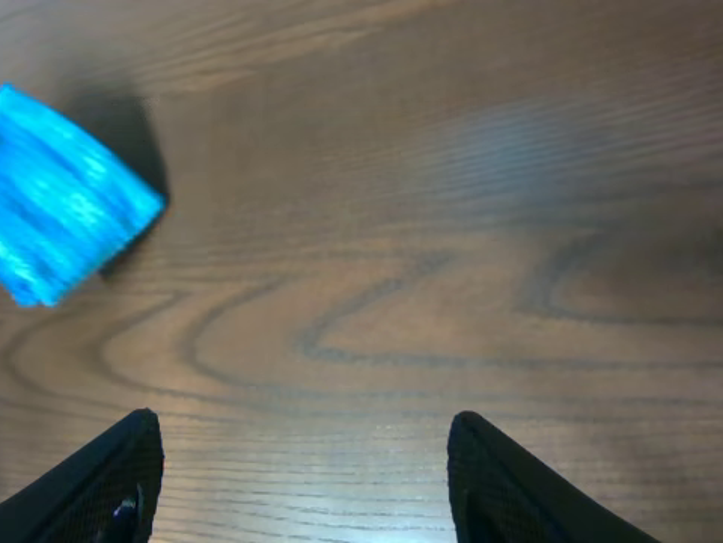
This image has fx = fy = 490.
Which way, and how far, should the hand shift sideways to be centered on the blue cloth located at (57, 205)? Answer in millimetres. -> Something like 181 millimetres left.
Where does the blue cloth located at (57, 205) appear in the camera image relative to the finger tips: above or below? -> In the camera image, the blue cloth located at (57, 205) is above the finger tips.
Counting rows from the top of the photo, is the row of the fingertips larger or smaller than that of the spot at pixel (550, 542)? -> The row number is smaller for the fingertips.
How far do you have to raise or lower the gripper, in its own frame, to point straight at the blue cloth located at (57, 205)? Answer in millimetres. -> It's 36 millimetres down in the gripper's frame.
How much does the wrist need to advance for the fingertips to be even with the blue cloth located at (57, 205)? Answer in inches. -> It's 10.8 inches.
